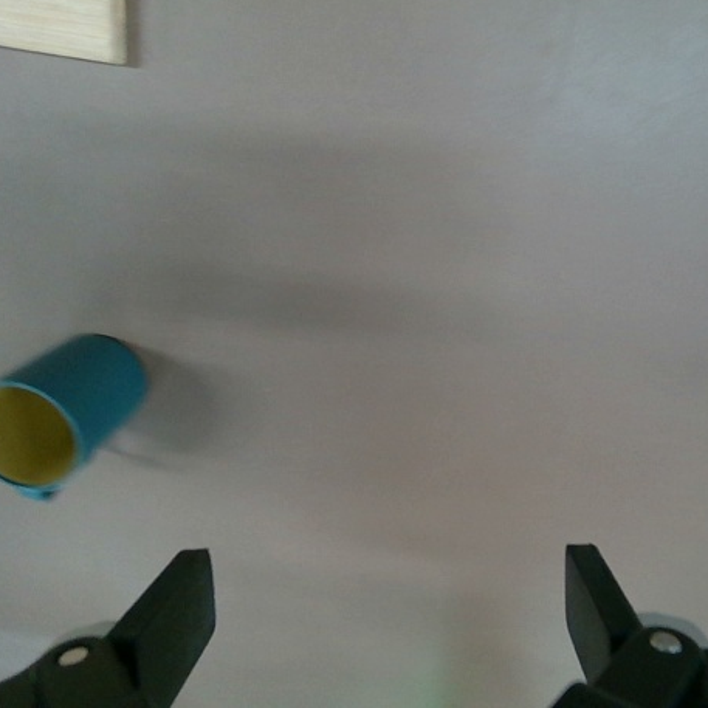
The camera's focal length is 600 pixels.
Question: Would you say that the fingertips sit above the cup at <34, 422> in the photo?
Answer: no

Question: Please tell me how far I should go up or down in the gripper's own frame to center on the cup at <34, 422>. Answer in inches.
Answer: down 1.3 inches

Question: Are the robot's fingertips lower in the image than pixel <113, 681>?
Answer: no

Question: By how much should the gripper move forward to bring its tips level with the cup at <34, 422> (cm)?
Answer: 27.7 centimeters

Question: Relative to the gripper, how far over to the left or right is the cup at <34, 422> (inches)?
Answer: left 11.0 inches

